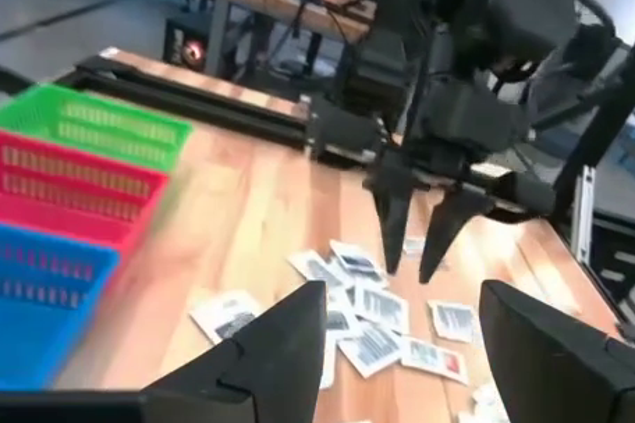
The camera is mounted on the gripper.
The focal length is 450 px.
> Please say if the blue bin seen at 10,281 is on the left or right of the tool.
Left.
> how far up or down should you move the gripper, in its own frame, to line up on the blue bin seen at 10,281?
Down by 0.083 meters.
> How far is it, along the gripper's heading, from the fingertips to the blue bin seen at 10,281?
Roughly 0.172 meters.
